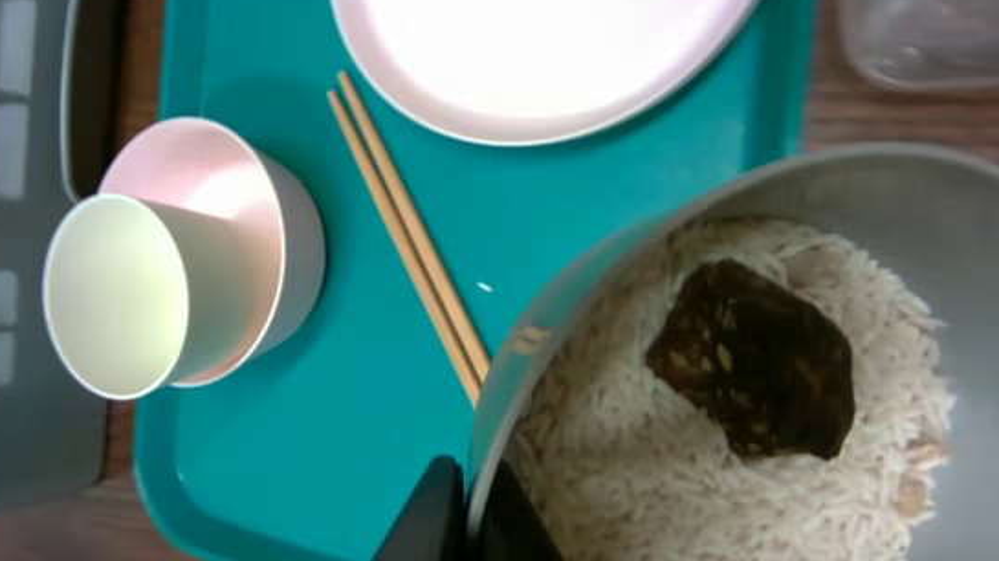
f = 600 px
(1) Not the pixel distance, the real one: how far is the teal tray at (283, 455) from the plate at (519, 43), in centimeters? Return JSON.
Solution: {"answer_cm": 23.1}
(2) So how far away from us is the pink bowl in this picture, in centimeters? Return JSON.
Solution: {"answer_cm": 30.0}
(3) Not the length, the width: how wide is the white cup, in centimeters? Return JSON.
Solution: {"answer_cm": 8.4}
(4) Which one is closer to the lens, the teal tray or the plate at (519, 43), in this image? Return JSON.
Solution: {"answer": "plate"}
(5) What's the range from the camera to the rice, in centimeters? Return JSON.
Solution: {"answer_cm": 12.0}
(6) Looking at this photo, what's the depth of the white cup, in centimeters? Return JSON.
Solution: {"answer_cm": 24.2}
